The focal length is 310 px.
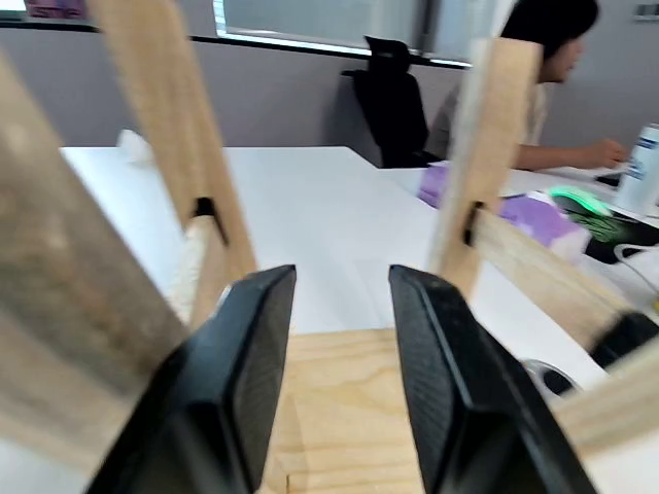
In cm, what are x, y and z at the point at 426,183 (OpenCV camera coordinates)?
(17.6, -14.9, 58.7)

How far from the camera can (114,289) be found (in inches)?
2.35

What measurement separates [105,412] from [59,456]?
0.016 m

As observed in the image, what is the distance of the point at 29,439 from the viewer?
0.062m

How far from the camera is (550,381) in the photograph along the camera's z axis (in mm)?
265

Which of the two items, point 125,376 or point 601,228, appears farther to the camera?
point 601,228

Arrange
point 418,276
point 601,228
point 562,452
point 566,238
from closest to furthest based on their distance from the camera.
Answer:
point 562,452
point 418,276
point 566,238
point 601,228

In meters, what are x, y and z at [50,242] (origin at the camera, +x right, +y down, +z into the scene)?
(-0.044, -0.003, 0.049)

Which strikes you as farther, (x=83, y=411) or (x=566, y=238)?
(x=566, y=238)

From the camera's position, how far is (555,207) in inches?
16.51

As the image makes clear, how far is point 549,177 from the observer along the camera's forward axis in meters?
0.852

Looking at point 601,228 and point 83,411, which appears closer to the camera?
point 83,411

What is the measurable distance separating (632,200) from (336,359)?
79.6cm

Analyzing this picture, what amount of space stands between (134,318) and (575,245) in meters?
0.508

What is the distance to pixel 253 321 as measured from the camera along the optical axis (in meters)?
0.068

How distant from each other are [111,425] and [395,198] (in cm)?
57.7

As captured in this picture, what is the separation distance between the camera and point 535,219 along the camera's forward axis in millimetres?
420

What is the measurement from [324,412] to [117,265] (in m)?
0.191

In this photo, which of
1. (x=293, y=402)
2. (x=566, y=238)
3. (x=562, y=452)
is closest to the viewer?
(x=562, y=452)

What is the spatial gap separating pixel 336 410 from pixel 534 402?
18.7cm

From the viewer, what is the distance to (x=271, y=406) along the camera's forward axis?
0.077 metres

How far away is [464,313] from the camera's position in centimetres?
6.7

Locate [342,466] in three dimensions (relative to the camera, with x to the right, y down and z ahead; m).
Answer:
(0.005, 0.122, 0.187)
